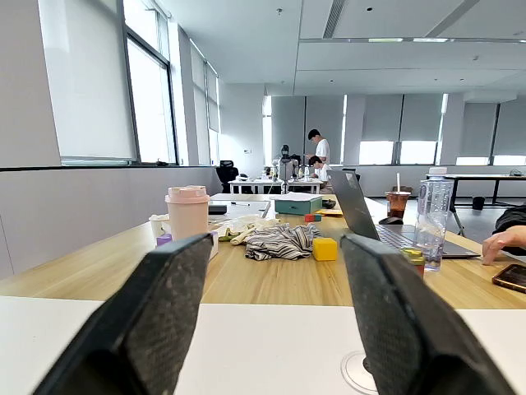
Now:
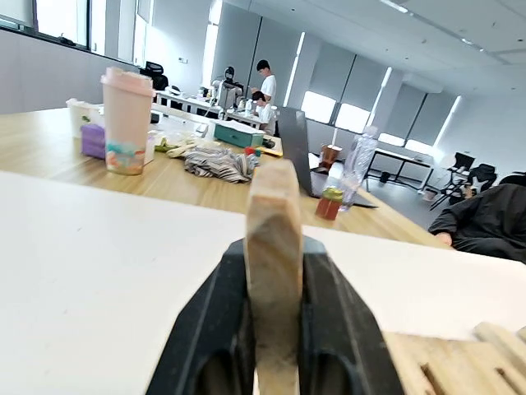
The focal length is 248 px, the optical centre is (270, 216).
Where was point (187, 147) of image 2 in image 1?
[248, 232]
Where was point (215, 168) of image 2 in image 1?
[273, 248]
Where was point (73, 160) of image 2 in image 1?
hidden
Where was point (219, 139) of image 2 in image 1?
[280, 213]
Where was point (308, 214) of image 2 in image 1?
hidden
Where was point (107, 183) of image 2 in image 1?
hidden
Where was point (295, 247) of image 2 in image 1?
moved
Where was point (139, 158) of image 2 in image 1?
hidden
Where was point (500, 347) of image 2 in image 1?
out of view
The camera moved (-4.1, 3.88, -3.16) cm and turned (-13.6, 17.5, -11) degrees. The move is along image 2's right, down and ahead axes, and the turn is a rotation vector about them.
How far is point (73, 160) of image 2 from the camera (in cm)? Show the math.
Match in image 1: hidden, so can't triangulate
Estimated depth ≈ 46.6 cm
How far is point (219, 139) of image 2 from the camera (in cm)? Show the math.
Match in image 1: (280, 213)
Lens distortion: small
Corrected for the turn = (280, 213) rotated by (13.6, -17.5, 11) degrees = (208, 146)
Parallax in x = 208 - 219 = -11 px
Pixels from centre = 208 - 270 = -62 px
Depth = (focal length × move right - pixels from centre × move ahead) / parallax = (248 × (-4.1) - (-62) × (-3.16)) / (-11) = (-1016.8 - 195.92) / (-11) = -1212.72 / (-11) = 110.2 cm
